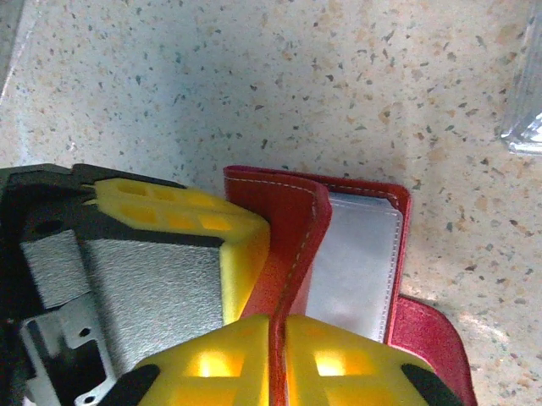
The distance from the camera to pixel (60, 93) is 0.186 m.
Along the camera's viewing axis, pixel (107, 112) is 0.171 m out.
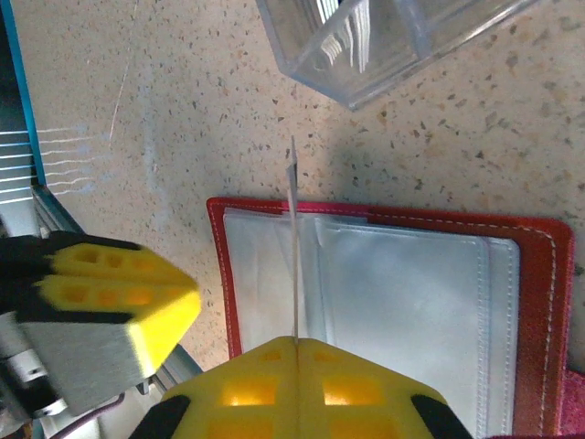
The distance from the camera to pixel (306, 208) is 0.147 m.
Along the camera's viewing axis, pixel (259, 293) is 0.184 m out.
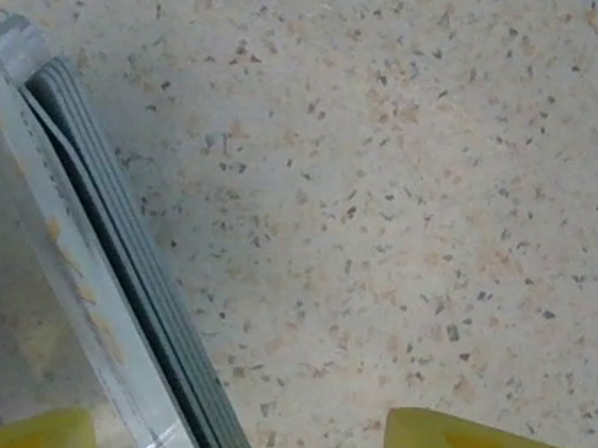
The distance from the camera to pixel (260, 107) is 0.170 m.
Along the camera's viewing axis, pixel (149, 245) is 0.100 m out.
